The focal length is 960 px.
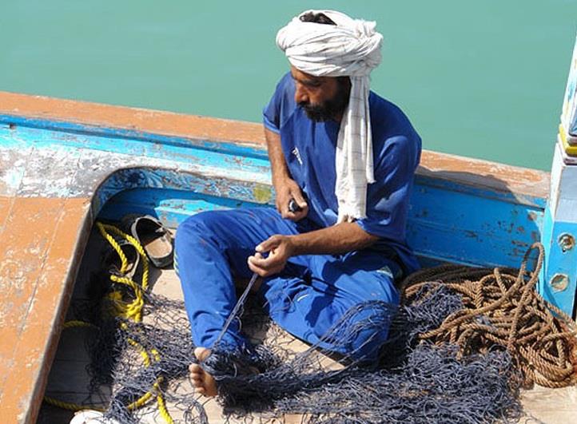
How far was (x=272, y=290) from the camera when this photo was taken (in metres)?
3.70

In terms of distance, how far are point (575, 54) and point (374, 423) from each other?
1516mm

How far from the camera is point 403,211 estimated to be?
3494 mm

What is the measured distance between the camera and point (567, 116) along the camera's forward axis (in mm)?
3432

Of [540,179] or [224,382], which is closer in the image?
[224,382]

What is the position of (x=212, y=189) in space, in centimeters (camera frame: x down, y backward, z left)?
(-9, -395, 32)

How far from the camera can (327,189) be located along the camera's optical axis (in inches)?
144

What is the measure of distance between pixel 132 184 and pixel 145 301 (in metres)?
0.51

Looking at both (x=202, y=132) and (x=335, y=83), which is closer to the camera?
(x=335, y=83)

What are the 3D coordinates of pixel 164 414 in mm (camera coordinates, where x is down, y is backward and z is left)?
(694, -3270, 425)

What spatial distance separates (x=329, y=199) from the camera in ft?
12.1

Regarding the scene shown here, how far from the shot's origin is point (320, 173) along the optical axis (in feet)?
12.0

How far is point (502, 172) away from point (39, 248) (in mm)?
1865

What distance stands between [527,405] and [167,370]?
1.29m

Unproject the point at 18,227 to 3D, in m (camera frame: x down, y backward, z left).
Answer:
(0.06, -3.65, 1.03)

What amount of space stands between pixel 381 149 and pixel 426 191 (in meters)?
0.46

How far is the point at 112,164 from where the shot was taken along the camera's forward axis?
3.91 meters

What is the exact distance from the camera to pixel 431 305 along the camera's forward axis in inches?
142

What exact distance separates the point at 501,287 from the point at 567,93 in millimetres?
766

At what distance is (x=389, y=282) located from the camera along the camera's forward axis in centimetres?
358

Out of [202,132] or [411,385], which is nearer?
[411,385]
